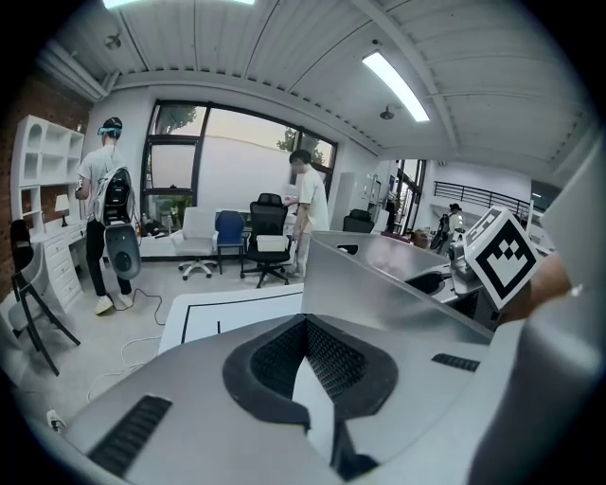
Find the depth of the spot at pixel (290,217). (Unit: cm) ~218.9cm
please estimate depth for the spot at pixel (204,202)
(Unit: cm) ~201.7cm
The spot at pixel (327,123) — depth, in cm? ~213.8cm
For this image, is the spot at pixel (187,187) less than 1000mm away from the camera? No
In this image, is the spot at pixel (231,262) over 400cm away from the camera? No
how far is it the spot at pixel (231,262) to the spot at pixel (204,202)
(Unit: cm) ~108.6cm
